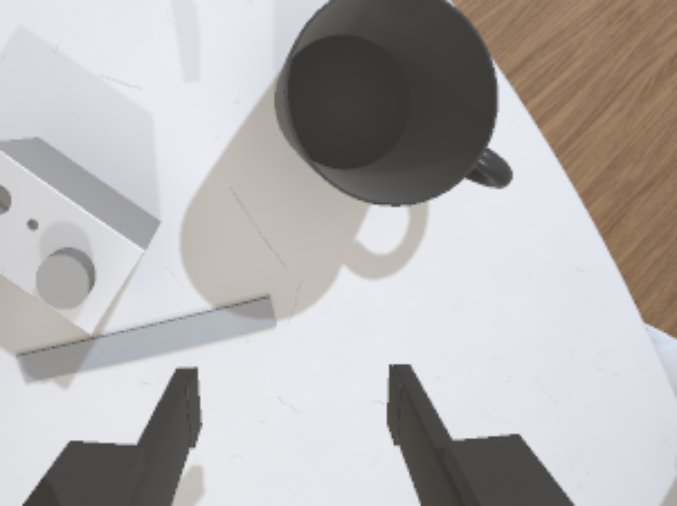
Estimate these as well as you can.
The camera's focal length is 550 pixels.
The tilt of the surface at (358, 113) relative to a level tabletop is 0°.
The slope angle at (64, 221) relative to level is 0°.
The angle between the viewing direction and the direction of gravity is 18°.
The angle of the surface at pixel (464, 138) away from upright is 4°.
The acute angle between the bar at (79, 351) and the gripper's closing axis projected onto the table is 11°.
